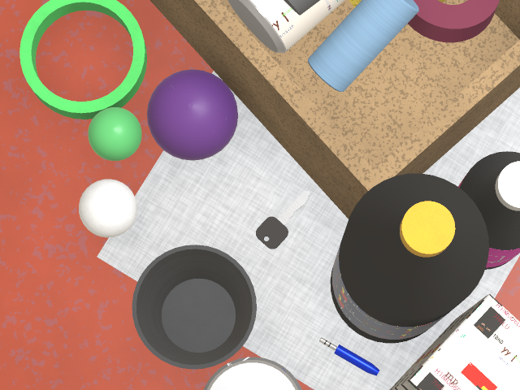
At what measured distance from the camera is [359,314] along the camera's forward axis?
1144 mm

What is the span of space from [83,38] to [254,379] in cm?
32.2

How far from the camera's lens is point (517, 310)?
4.155 feet

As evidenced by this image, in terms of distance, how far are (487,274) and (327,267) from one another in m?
0.119

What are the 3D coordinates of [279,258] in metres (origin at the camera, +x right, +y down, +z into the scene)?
(0.015, 0.047, 1.272)

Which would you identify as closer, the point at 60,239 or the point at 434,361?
the point at 434,361

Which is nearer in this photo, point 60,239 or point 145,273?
point 145,273

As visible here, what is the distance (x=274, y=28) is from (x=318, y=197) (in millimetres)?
134

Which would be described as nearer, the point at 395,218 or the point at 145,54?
the point at 395,218

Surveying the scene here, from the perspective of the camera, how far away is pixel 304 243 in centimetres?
127.4

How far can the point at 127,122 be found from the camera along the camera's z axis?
4.112 ft

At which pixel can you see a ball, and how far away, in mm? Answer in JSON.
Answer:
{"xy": [107, 208], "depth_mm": 1235}

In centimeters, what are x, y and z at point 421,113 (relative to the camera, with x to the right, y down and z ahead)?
(12.1, -6.1, 128.5)

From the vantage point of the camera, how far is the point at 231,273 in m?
1.216

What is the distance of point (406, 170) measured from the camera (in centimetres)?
114.1

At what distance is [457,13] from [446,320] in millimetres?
242

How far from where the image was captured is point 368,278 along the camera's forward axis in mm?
1023

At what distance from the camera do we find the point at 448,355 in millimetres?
1060
